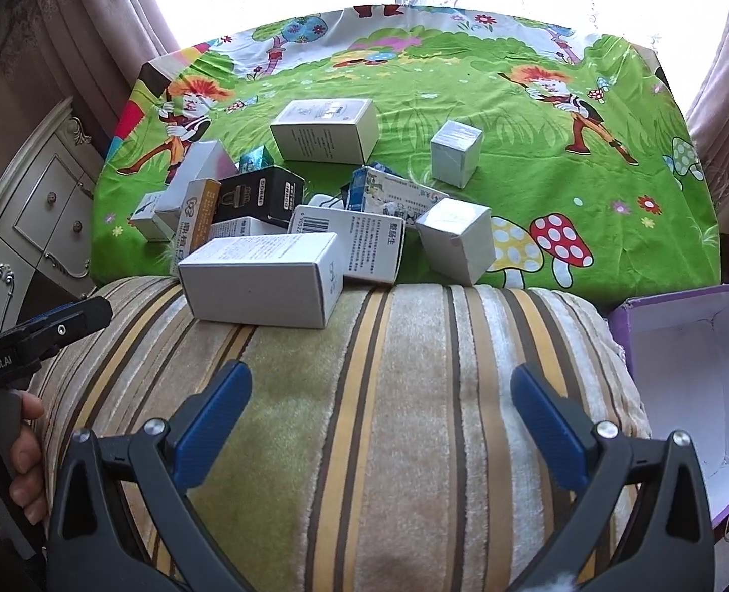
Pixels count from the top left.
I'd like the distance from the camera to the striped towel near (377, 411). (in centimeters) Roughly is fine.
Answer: 11
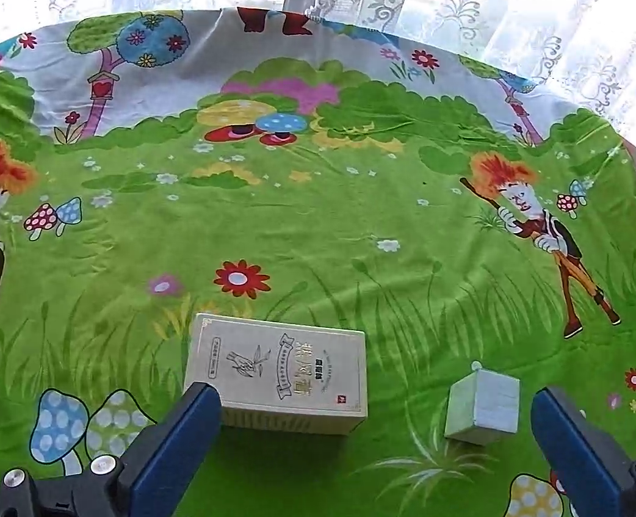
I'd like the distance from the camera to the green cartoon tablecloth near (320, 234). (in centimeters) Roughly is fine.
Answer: 31
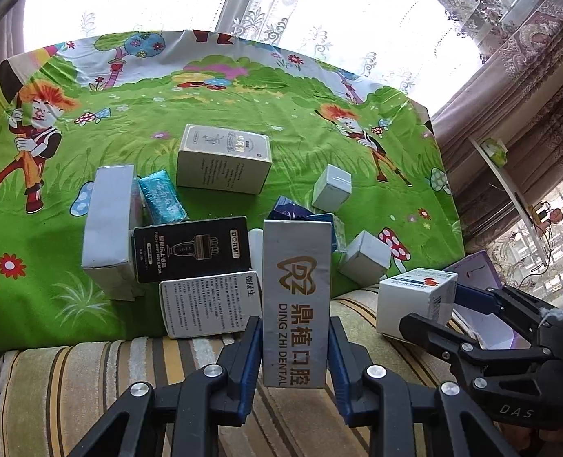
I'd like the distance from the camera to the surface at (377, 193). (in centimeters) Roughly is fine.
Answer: 38
